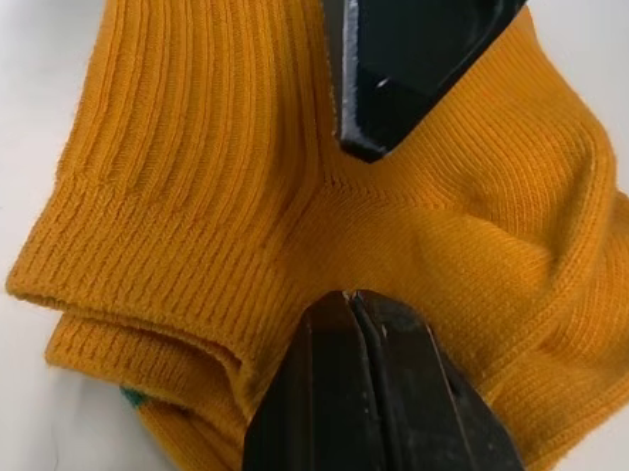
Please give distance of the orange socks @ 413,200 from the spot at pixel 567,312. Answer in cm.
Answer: 3.3 cm
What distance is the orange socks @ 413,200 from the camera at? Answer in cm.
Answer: 10.3 cm
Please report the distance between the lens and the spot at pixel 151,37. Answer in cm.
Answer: 10.2 cm
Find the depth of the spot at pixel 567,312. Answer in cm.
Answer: 8.4 cm
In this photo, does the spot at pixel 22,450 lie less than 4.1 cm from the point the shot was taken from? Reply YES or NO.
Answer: NO
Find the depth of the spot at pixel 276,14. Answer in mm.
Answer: 110 mm
